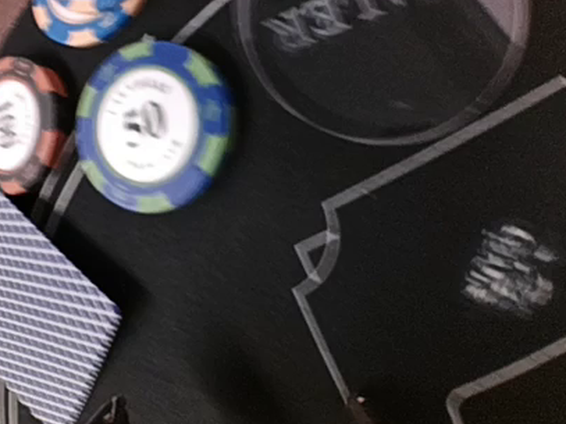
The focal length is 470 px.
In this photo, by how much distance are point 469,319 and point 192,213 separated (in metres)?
0.066

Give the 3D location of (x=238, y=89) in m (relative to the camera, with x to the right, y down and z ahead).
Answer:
(-0.010, -0.027, 0.103)

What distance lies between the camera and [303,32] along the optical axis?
9.6 centimetres

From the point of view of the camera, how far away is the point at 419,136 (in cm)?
9.3

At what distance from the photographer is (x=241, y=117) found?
10.3cm

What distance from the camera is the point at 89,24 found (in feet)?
0.355

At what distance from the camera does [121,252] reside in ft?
0.374

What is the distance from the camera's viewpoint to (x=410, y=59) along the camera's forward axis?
91 mm

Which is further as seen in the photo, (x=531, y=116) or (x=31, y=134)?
(x=31, y=134)

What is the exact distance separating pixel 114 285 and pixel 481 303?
88 mm

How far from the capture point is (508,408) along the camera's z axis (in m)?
0.091

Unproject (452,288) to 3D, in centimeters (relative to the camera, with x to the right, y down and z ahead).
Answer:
(3.5, 1.6, 9.4)

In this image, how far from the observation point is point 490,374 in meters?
0.092

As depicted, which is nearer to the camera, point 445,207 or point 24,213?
point 445,207

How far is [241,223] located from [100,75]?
0.049 meters

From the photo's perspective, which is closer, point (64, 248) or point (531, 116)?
point (531, 116)

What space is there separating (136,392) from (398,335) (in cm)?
6.9

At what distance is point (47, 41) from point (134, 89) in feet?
0.135

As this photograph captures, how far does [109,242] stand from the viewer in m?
0.115

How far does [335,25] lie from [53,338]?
110mm

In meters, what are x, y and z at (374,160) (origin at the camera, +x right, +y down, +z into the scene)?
(0.019, -0.010, 0.096)
